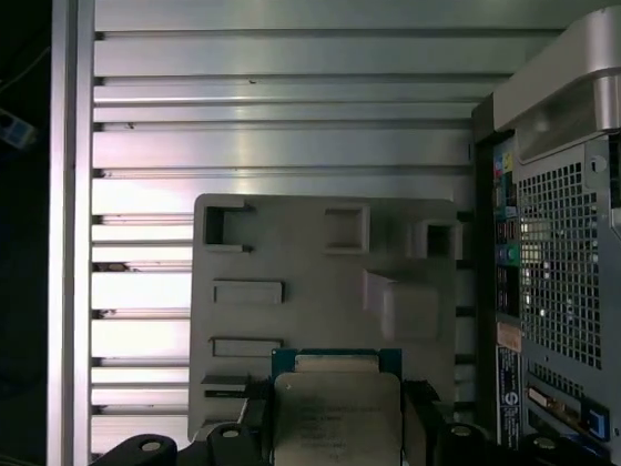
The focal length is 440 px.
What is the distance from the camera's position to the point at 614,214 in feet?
0.702

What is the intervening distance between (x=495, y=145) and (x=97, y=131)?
1.092ft

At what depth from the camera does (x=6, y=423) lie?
117.5 centimetres

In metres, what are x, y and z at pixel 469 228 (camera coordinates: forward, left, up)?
(0.366, -0.133, 0.004)

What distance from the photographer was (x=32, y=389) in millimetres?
1172

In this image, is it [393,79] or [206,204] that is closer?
[206,204]

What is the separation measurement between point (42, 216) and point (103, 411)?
997 millimetres

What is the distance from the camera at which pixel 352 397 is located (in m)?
0.143

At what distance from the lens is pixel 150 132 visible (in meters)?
0.371

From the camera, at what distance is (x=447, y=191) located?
368 mm

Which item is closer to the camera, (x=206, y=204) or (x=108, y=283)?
(x=206, y=204)

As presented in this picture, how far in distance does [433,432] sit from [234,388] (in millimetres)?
248

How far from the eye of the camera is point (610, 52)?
20.3 cm

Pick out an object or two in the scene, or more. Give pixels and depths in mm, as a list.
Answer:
- grey holder block [323,290]: 360 mm

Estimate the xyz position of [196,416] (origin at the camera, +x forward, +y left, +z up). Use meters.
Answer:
(0.356, 0.092, -0.149)

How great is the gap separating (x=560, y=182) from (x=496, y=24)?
0.186m

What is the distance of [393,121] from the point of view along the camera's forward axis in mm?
372
